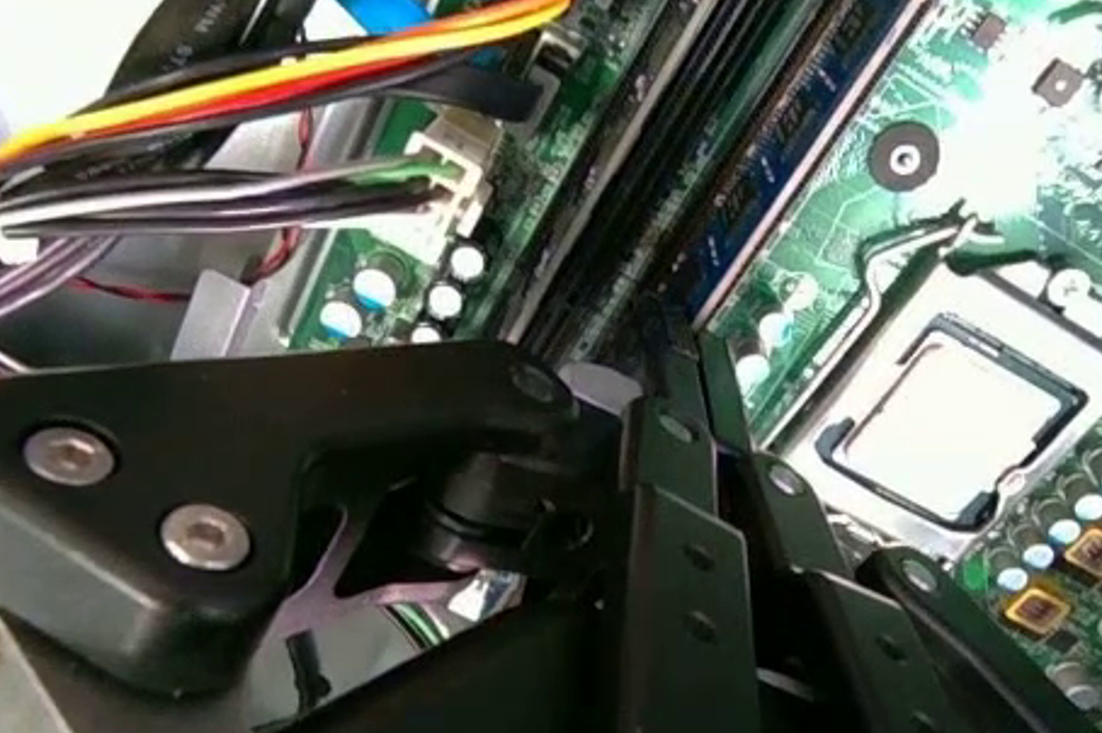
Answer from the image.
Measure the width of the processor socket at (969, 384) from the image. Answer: 5.9 cm or so.
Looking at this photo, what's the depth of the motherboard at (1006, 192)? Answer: Estimated at 16.5 cm.
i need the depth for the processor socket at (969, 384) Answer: 17.9 cm or so.
